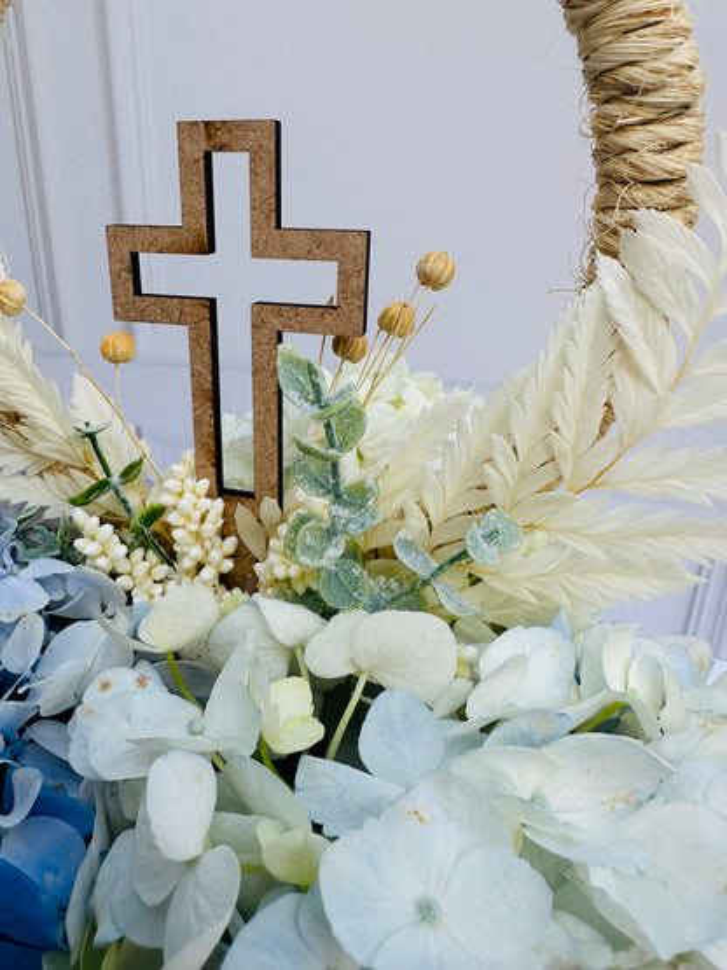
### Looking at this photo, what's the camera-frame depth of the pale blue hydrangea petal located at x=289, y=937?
166 mm.

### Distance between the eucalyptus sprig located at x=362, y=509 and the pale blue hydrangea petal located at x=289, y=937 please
95 mm.

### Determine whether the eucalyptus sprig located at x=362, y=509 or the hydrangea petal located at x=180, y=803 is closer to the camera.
The hydrangea petal.

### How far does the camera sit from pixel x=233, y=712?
189 mm.

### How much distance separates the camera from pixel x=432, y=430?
250 mm.

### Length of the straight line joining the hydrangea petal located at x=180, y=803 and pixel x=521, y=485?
117 mm.

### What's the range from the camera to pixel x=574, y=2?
242 mm.

